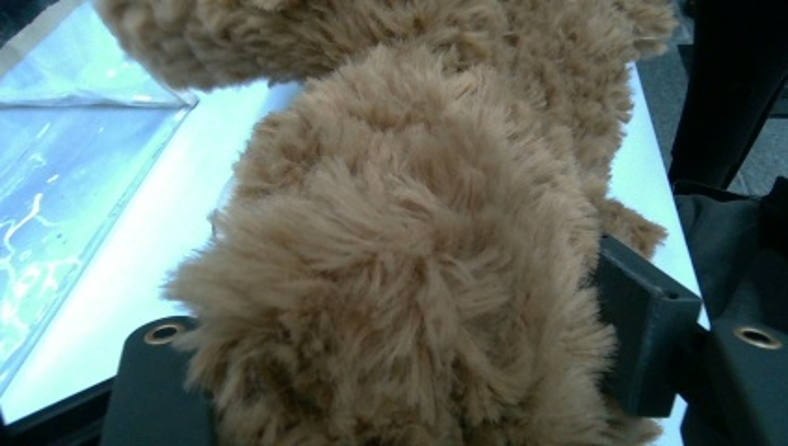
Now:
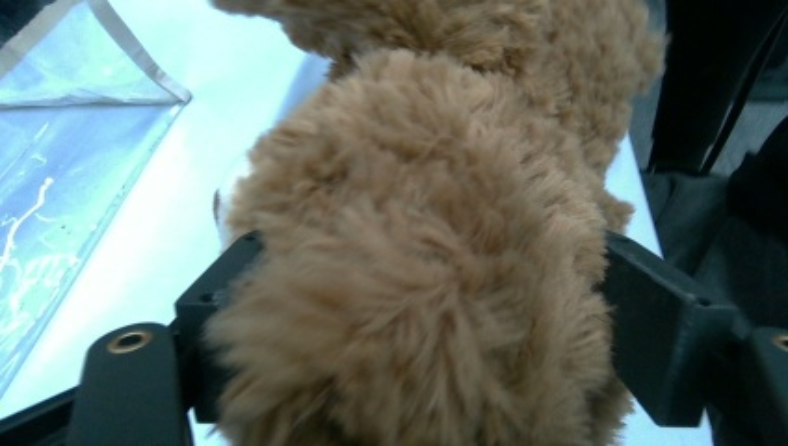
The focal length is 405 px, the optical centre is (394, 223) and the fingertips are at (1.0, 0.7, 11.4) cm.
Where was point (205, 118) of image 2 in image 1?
[211, 123]
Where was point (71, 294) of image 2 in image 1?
[69, 301]
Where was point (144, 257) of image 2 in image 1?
[143, 268]
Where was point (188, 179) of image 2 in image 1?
[190, 187]
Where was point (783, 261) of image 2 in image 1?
out of view
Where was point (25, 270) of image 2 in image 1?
[19, 275]
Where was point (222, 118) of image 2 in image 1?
[228, 124]
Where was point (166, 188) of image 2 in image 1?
[168, 197]
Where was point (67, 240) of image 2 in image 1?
[64, 248]
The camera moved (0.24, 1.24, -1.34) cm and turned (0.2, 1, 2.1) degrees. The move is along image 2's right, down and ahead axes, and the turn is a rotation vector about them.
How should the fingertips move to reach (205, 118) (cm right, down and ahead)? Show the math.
Same point in image 1: (211, 123)
Lens distortion: small
With the camera's turn undone = (211, 123) rotated by (-0.2, -1, -2.1) degrees = (199, 131)
Parallax in y = 131 - 118 = 13 px
Pixels from centre = 131 - 223 = -92 px
Depth = (focal length * move down - pixels from centre * move ahead) / parallax = (405 * 1.24 - (-92) * (-1.34)) / 13 = (502.2 - 123.28) / 13 = 378.92 / 13 = 29.1 cm
Right of the camera = (x - centre x) * depth / focal length = (205 - 394) * 29.1 / 405 = -13.6 cm
Down from the camera = (y - centre y) * depth / focal length = (118 - 223) * 29.1 / 405 = -7.5 cm
From the fingertips = (right, down, depth) - fingertips = (-13.6, -7.5, 29.1) - (1.0, 0.7, 11.4) = (-14.6, -8.2, 17.7) cm
Would closing now pinch that exact spot? no
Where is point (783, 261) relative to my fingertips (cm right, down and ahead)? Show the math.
Same point in image 1: out of view, so can't triangulate
Depth: about 22.9 cm
Right of the camera: about 22.2 cm
Down from the camera: about 2.2 cm
From the fingertips = (right, down, depth) - fingertips = (22.2, 2.2, 22.9) - (1.0, 0.7, 11.4) = (21.2, 1.5, 11.5) cm
Would closing now pinch that exact spot? no
